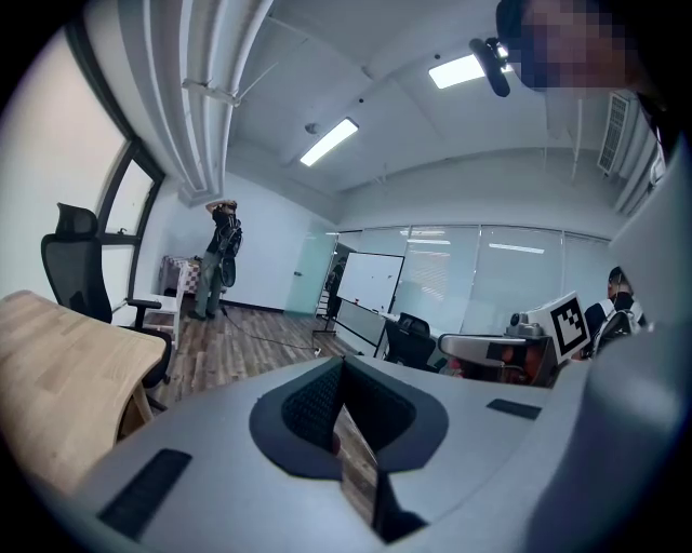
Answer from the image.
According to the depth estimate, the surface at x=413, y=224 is 249 centimeters from the camera.
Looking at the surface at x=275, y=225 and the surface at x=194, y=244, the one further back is the surface at x=275, y=225.
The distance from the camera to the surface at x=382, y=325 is 231 centimeters.
